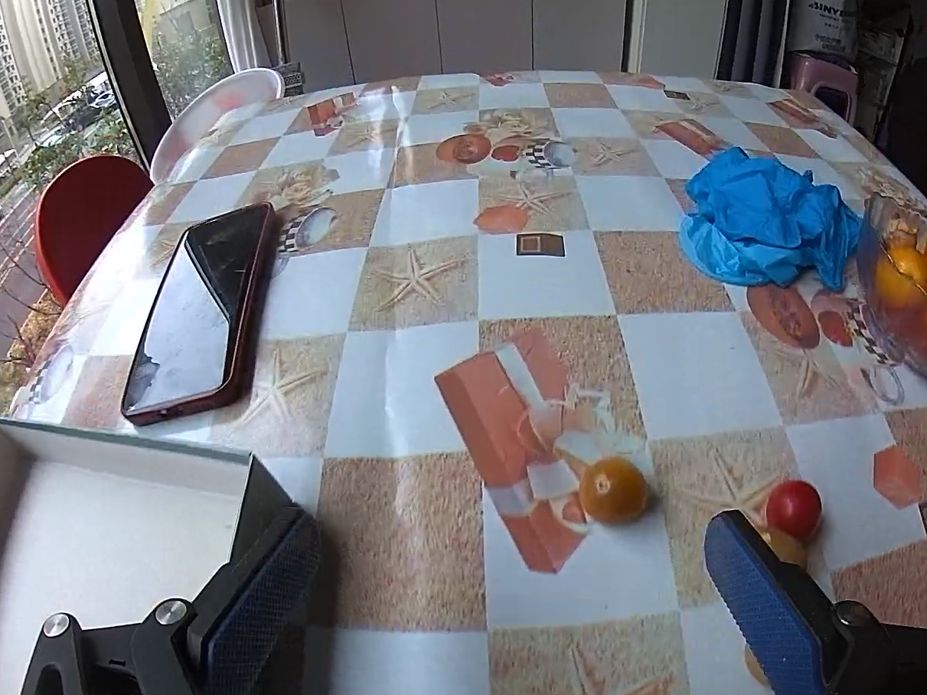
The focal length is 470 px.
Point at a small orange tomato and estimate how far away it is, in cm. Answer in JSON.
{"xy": [612, 489], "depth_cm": 14.5}
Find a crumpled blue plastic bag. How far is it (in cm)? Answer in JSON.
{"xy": [767, 221], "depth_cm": 21.9}
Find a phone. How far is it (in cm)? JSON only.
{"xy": [203, 312], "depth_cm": 21.4}
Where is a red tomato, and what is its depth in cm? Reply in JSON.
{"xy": [794, 507], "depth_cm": 13.9}
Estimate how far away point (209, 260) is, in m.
0.241
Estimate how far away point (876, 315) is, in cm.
20.0
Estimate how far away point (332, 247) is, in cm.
25.5
